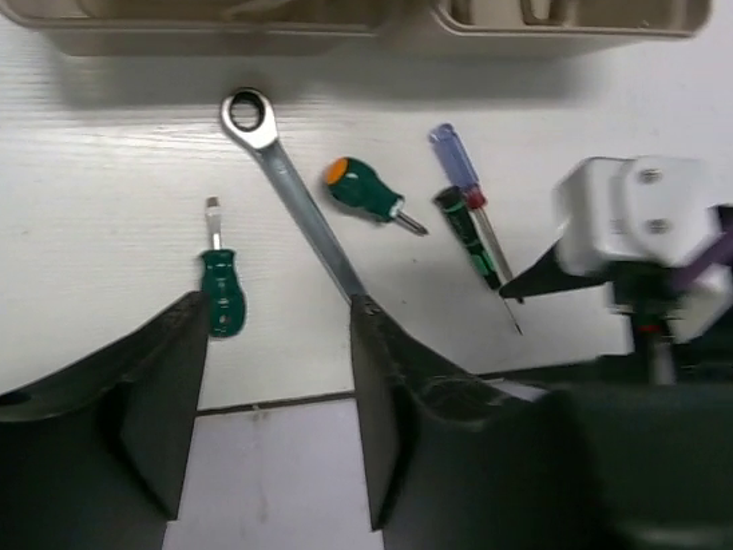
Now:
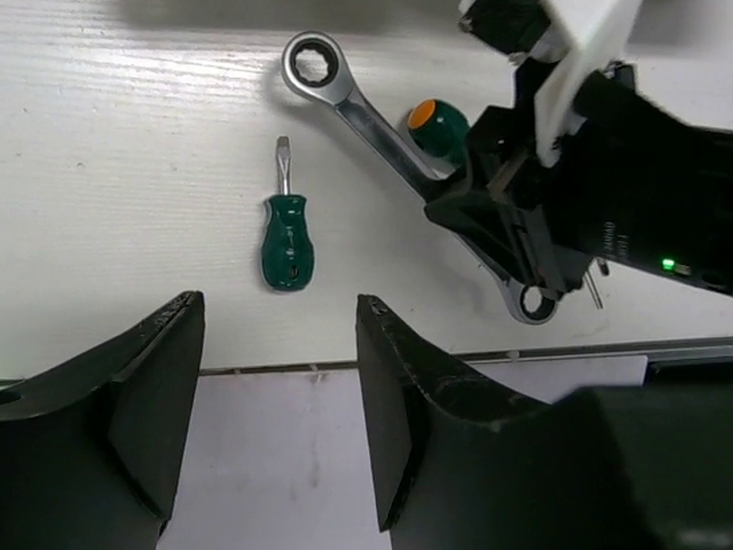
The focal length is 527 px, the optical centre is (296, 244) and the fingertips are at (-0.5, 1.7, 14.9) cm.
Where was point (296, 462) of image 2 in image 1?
[244, 499]
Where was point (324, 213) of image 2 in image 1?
[252, 265]
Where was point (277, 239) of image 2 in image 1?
[211, 290]
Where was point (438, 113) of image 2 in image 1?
[350, 169]
